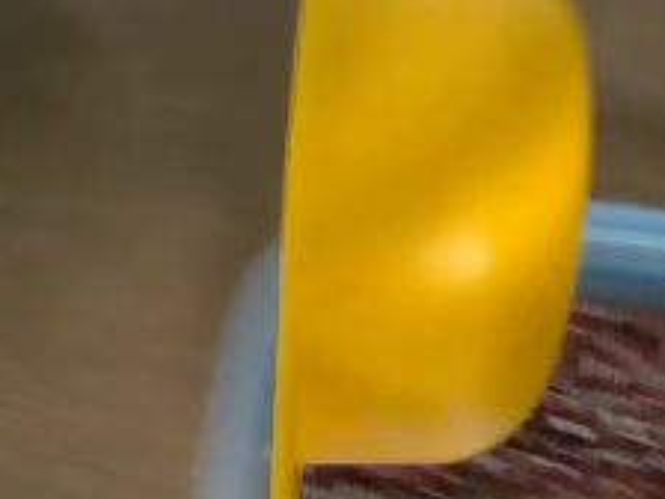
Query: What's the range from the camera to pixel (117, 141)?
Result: Around 33.6 centimeters.
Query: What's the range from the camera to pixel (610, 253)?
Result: Around 22.7 centimeters.
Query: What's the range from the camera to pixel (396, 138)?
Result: Around 9.9 centimeters.
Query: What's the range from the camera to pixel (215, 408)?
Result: Around 30.3 centimeters.
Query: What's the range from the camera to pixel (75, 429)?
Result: Around 30.8 centimeters.
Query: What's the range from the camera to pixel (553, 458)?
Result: Around 24.2 centimeters.
